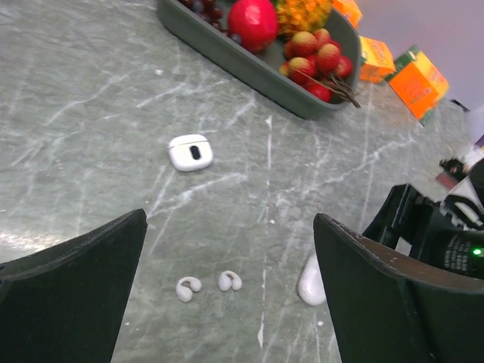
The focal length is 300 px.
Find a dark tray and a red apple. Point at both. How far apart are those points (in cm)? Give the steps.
Dark tray: pixel (255, 71), depth ~ 43.2 cm
Red apple: pixel (252, 18), depth ~ 43.4 cm
Difference in the image plane ~ 8.0 cm
Depth difference = 43.4 - 43.2 = 0.2 cm
Straight-line distance = sqrt(difference in the image plane**2 + depth difference**2) = sqrt(8.0**2 + 0.2**2) = 8.0 cm
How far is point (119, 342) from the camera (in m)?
0.277
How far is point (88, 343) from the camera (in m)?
0.096
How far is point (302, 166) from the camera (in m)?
0.462
